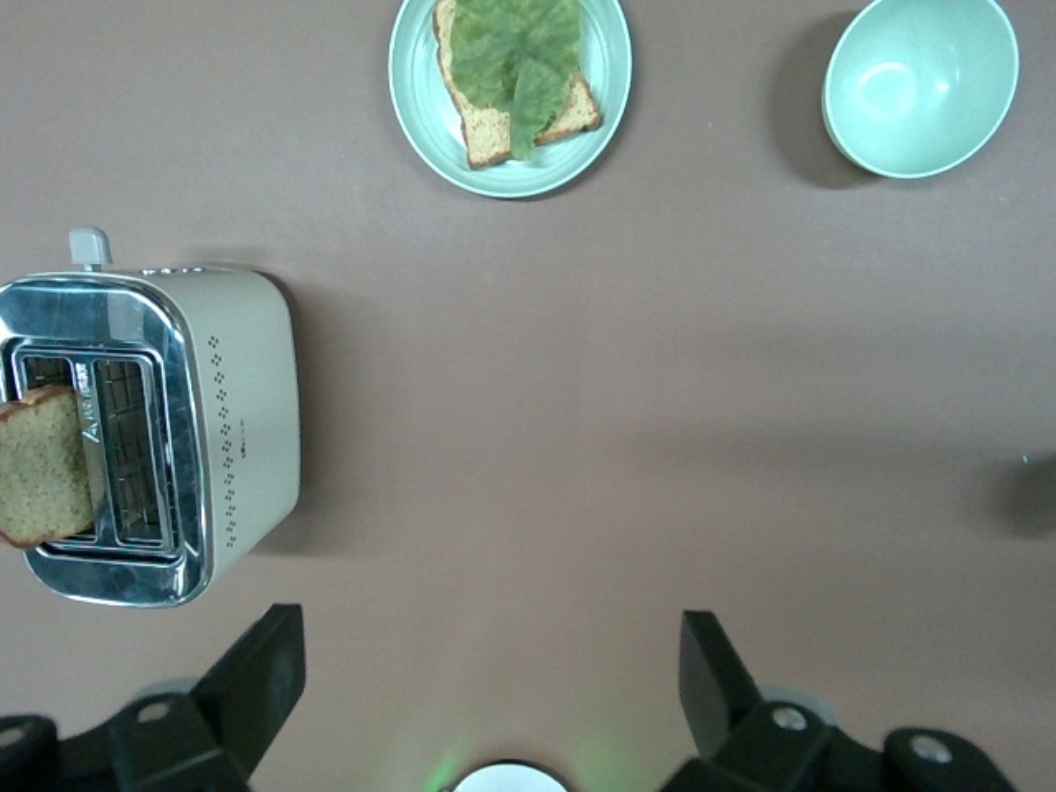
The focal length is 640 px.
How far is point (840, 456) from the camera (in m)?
0.594
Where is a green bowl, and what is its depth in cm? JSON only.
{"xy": [921, 75], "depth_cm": 50.5}
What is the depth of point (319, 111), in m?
0.559
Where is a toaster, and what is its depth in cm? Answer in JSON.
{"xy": [174, 355], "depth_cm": 43.6}
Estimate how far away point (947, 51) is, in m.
0.495
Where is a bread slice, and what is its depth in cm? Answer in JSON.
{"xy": [45, 502], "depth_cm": 45.0}
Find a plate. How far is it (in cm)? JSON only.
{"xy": [426, 114], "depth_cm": 54.2}
